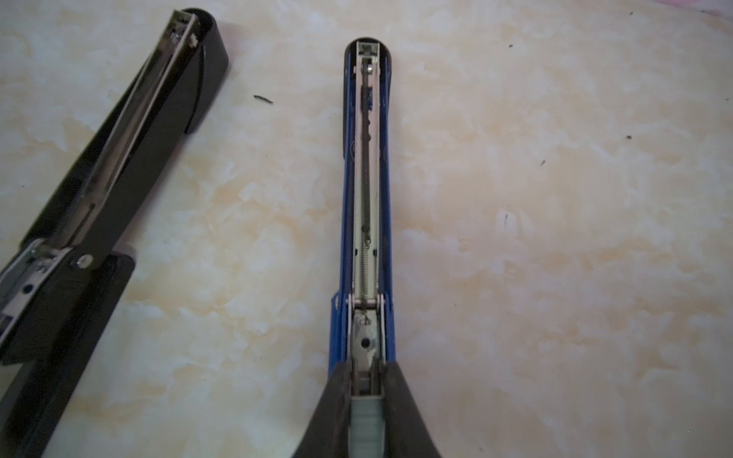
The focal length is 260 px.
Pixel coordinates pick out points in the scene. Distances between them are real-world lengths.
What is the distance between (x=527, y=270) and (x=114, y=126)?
23.1 centimetres

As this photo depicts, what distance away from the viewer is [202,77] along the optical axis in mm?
152

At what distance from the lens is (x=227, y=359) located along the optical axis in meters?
0.128

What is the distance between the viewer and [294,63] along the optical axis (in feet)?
0.584

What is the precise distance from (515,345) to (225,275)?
159 mm

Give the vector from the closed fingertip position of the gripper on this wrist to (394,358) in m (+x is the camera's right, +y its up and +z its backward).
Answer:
(0.015, -0.005, -0.023)

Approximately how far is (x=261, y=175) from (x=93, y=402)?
0.424ft

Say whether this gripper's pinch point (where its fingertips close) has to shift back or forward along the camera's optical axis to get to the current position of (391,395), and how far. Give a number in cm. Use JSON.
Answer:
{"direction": "back", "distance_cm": 1.8}

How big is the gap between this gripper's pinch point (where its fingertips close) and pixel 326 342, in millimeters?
42

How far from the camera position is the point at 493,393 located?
0.130m

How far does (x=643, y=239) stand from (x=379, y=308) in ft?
0.569

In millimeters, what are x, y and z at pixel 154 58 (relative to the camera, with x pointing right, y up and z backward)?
(-114, 87, -139)

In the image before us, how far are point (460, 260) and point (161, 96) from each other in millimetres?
184

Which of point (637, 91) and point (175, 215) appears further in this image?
point (637, 91)

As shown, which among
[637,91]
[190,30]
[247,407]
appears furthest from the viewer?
[637,91]

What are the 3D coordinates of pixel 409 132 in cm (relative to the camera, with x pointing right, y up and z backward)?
(3.0, 6.0, -16.8)

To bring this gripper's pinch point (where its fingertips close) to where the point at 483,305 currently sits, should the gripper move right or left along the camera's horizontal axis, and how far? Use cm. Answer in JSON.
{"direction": "right", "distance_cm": 6.7}

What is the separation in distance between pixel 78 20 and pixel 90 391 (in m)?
0.226

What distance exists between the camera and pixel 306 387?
12.6cm

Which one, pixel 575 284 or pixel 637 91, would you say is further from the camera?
pixel 637 91

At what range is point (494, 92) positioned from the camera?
181mm

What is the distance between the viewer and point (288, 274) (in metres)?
0.140

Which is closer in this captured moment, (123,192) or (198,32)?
(123,192)

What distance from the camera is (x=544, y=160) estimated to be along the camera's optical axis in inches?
6.63

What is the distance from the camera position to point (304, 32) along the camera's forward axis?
0.186 metres

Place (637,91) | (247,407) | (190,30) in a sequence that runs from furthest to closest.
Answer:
(637,91)
(190,30)
(247,407)

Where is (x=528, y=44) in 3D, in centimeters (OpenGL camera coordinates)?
(12.5, 13.2, -19.5)
